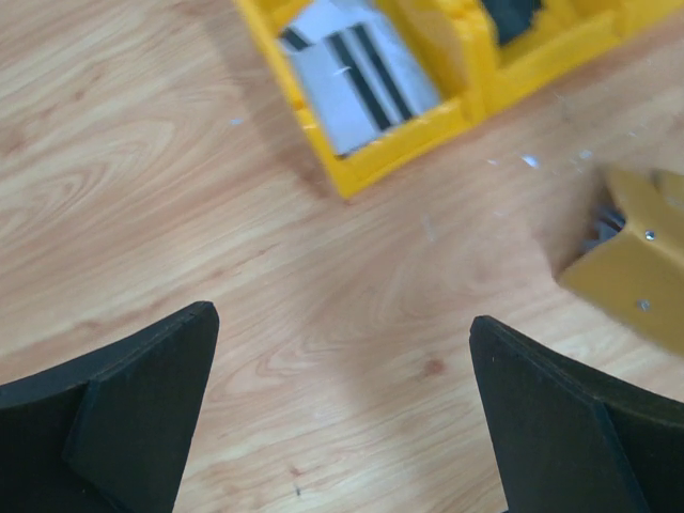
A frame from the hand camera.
- Along the viewing direction, how far away is the surface at 545,388? Round it. Reply in plain English.
- From the lens, the surface at 545,388 is about 10 centimetres away.
- Can you tell how far the surface at 504,440 is from the camera? Round it. Reply in plain English.
- The distance between the lens and the surface at 504,440 is 12 centimetres.
- For this image, determine the depth of the surface at 3,312. Round it. Reply in plain English.
- The camera sees the surface at 3,312 at a depth of 37 centimetres.
- Length of the straight line joining the surface at 504,440 and the surface at 545,388? Round it. Reply in plain English.
- The actual distance between the surface at 504,440 and the surface at 545,388 is close to 3 centimetres.
